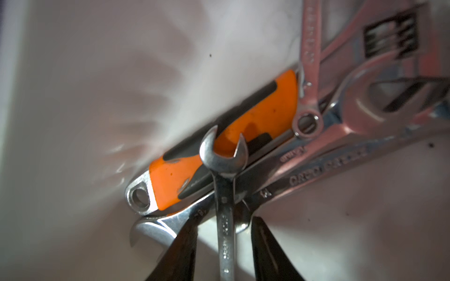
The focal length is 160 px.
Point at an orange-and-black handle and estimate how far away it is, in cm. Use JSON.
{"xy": [261, 117], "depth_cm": 7.9}
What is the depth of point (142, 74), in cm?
9.7
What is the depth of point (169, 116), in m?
0.096
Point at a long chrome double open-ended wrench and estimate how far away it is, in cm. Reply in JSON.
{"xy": [383, 53], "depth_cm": 6.7}
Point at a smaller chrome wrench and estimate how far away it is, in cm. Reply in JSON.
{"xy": [224, 167], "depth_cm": 8.1}
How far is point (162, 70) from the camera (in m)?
0.094
